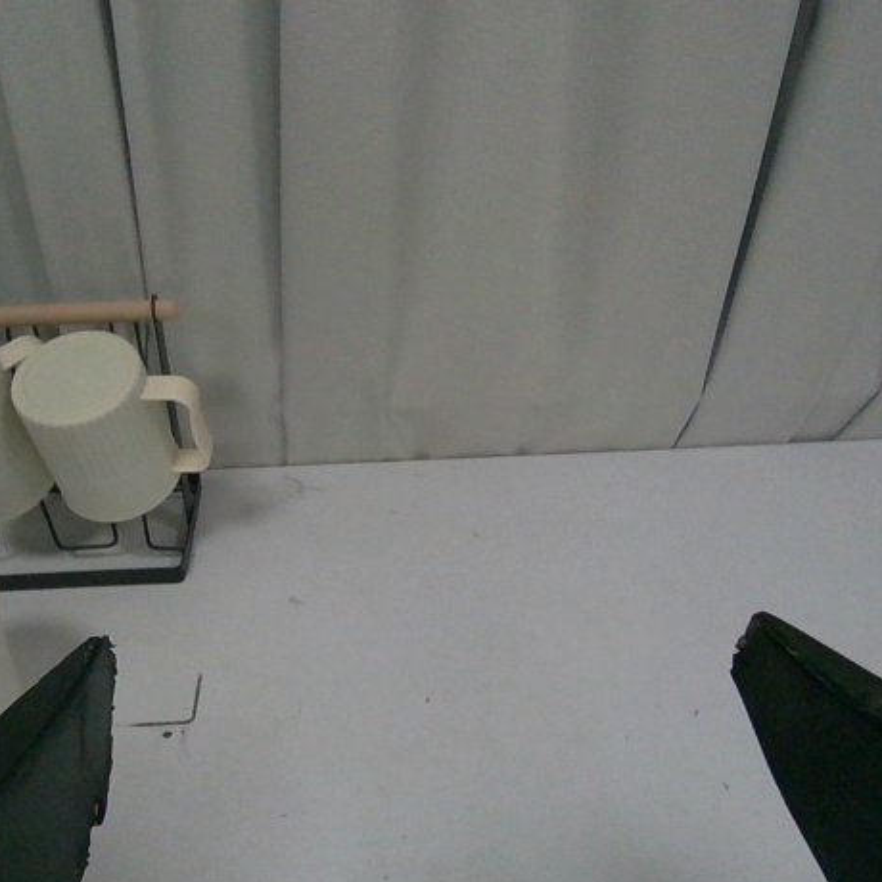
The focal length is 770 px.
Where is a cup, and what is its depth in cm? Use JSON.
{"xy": [91, 407], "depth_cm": 42.2}
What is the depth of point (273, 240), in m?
0.53
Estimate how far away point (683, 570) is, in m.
0.52
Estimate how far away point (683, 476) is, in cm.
62.5
